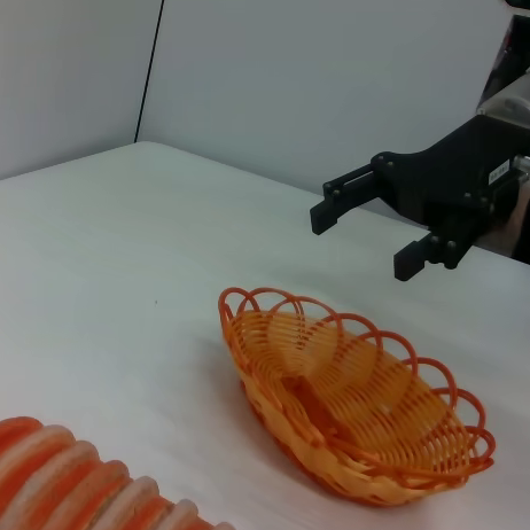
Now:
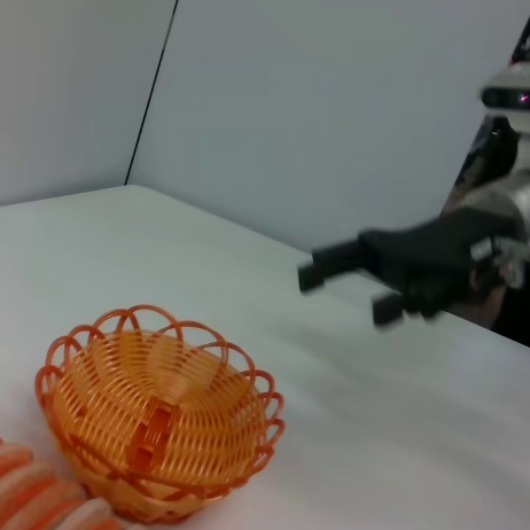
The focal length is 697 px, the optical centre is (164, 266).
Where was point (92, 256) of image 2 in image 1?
[109, 220]
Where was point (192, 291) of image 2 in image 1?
[213, 248]
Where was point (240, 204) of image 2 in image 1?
[254, 152]
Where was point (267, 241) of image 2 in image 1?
[285, 187]
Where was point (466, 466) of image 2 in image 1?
[505, 405]
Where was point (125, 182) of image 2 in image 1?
[135, 140]
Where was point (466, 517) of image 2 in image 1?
[510, 458]
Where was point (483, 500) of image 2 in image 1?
[525, 439]
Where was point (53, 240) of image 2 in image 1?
[68, 206]
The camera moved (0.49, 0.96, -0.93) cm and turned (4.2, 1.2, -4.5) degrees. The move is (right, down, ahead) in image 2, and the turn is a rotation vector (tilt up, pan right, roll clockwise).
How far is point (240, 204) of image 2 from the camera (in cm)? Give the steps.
Same point in image 1: (254, 152)
Lens distortion: small
Corrected for the turn = (254, 152) rotated by (-4.2, -1.2, 4.5) degrees = (245, 211)
Disparity in y = 211 - 204 = 7 px, too small to triangulate
Depth ≈ 89.3 cm
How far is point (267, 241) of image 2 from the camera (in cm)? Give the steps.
Same point in image 1: (285, 187)
Lens distortion: small
Corrected for the turn = (285, 187) rotated by (-4.2, -1.2, 4.5) degrees = (273, 248)
Disparity in y = 248 - 241 = 7 px, too small to triangulate
Depth ≈ 87.0 cm
